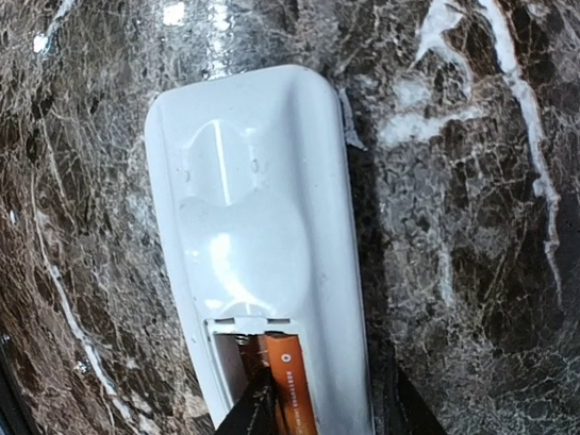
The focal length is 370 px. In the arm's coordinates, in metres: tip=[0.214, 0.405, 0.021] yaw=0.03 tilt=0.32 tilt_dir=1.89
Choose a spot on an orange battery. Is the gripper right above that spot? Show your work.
Orange battery: pixel (285, 353)
Where the gripper would land: (329, 382)
Offset right in the picture ≈ -0.010 m
Offset up in the picture ≈ 0.016 m
Picture right, in the arm's axes = (cos(yaw), sin(yaw)) = (cos(0.03), sin(0.03)) = (1.000, 0.030)
Picture up, in the arm's axes = (-sin(yaw), cos(yaw)) = (-0.030, 1.000)
Move = offset right × picture right + offset up × picture up = -0.010 × (1.000, 0.030) + 0.016 × (-0.030, 1.000) = (-0.010, 0.016) m
Goal = tip + move = (0.214, 0.405) + (-0.010, 0.016) = (0.204, 0.421) m
Distance to move = √((-0.010)² + 0.016²) = 0.019 m
Lined up (within 0.02 m)? 0.019 < 0.02, so yes
